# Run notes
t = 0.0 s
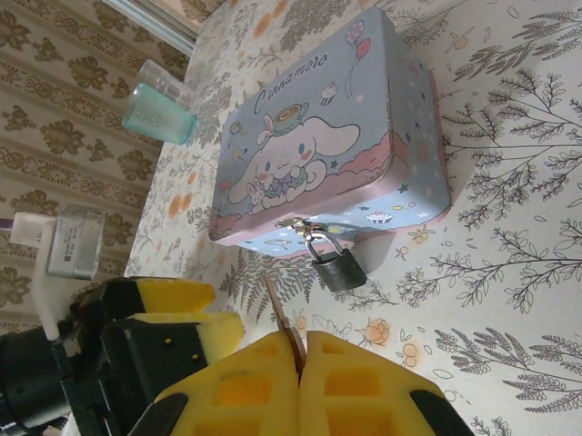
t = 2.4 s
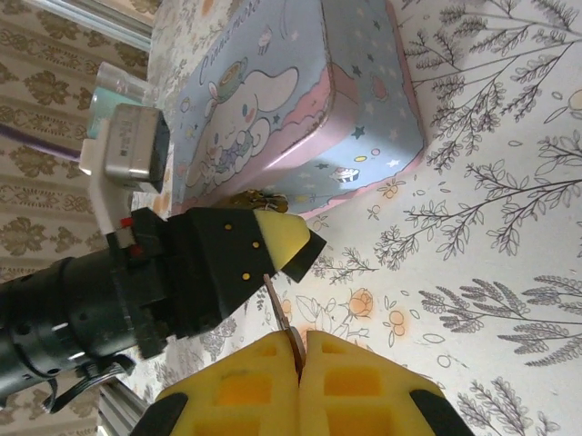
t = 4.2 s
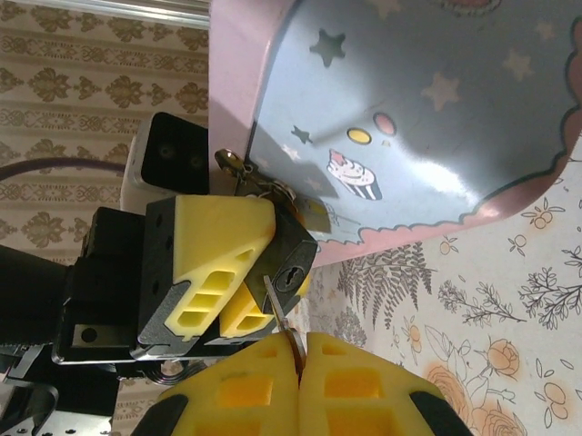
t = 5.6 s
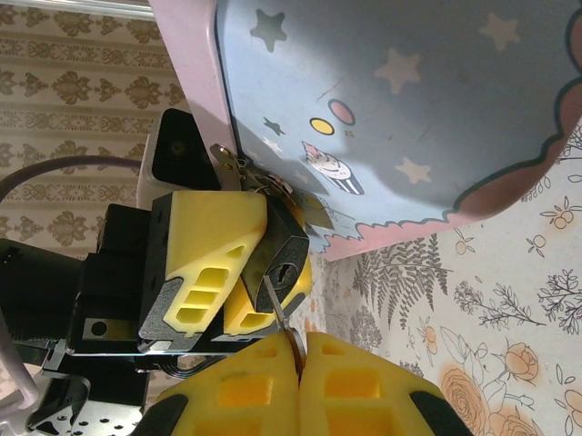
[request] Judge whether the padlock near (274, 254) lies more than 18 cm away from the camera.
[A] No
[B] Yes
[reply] [A] No
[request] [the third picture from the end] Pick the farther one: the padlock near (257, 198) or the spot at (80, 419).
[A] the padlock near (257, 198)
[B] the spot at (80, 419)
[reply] [B] the spot at (80, 419)
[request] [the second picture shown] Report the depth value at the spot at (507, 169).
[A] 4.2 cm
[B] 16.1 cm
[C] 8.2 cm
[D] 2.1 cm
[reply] [B] 16.1 cm
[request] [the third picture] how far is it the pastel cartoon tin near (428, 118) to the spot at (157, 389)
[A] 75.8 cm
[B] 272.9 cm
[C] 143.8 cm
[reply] [A] 75.8 cm
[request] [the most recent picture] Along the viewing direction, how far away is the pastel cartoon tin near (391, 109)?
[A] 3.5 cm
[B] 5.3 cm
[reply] [B] 5.3 cm
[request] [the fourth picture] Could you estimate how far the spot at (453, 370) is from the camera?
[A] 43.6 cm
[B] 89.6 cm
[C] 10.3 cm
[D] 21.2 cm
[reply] [D] 21.2 cm
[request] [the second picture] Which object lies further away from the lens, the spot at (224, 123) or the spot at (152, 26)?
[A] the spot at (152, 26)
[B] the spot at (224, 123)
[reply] [A] the spot at (152, 26)
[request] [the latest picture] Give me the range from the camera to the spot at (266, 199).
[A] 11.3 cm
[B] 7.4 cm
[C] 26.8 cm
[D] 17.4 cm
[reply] [A] 11.3 cm
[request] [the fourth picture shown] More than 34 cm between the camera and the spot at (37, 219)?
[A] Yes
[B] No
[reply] [A] Yes
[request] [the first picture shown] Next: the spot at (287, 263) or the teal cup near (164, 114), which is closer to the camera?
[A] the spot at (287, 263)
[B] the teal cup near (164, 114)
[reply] [A] the spot at (287, 263)
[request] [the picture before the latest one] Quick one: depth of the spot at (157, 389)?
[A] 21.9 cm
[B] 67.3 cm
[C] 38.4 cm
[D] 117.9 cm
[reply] [B] 67.3 cm
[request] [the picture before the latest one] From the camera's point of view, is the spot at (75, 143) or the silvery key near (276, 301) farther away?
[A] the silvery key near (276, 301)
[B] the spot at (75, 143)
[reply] [B] the spot at (75, 143)
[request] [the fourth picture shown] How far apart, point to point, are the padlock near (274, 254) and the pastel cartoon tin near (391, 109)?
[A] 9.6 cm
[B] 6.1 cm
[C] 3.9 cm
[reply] [B] 6.1 cm
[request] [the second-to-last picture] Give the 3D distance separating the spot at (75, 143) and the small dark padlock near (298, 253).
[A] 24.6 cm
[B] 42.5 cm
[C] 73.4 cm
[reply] [C] 73.4 cm
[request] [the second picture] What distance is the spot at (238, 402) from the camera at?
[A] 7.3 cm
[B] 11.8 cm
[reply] [A] 7.3 cm
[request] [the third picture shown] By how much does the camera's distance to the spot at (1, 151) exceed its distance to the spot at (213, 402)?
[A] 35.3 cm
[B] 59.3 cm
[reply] [B] 59.3 cm
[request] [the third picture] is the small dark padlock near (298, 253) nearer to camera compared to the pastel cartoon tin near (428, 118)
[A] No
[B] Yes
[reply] [A] No
